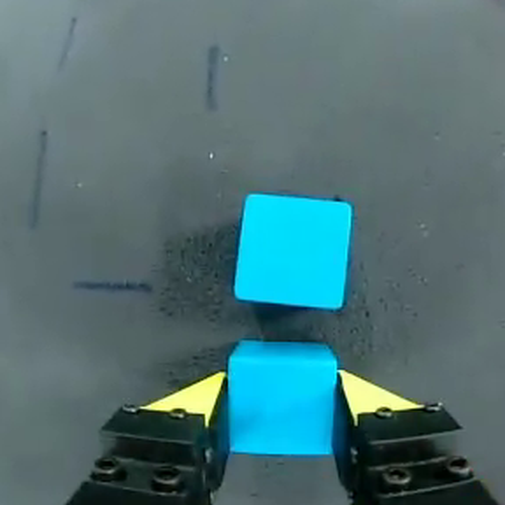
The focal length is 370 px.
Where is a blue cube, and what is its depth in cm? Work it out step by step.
Location: (291, 263)
Edges: (238, 246), (348, 257)
Apparent size = √((348 − 238)² + (257 − 246)²) = 111 px
True size ≈ 3.0 cm
Distance from the camera = focal length × true size ÷ apparent size = 370 × 3.0 ÷ 111 = 10.0 cm
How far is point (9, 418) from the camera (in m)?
0.13
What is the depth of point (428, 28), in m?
0.14
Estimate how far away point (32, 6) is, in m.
0.16
